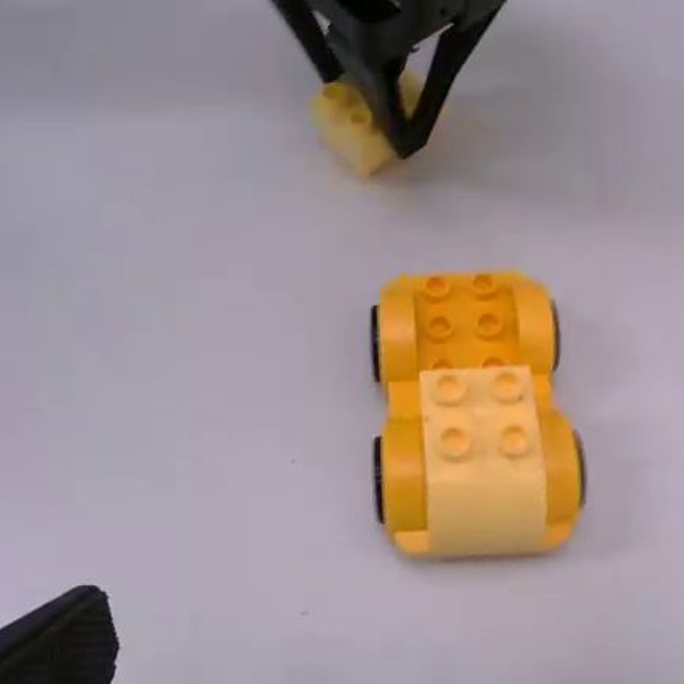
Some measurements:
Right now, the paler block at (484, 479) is 73 mm from the gripper tips.
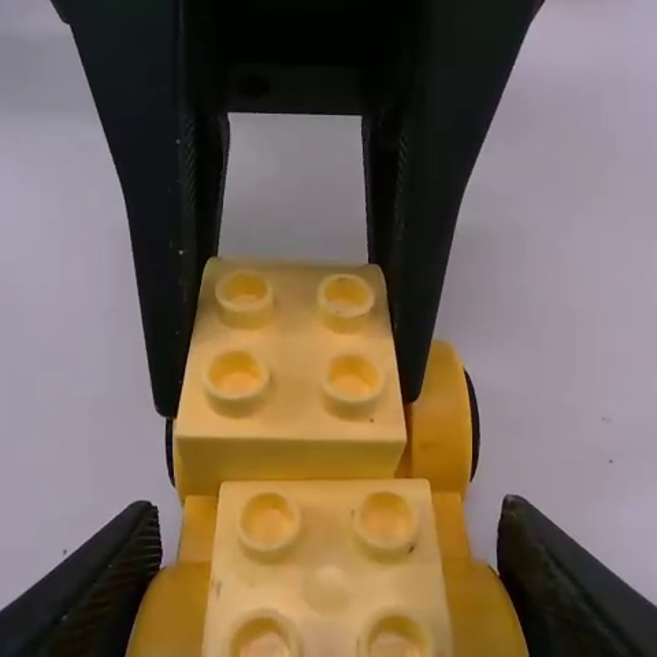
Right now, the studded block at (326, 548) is 24 mm from the gripper tips.
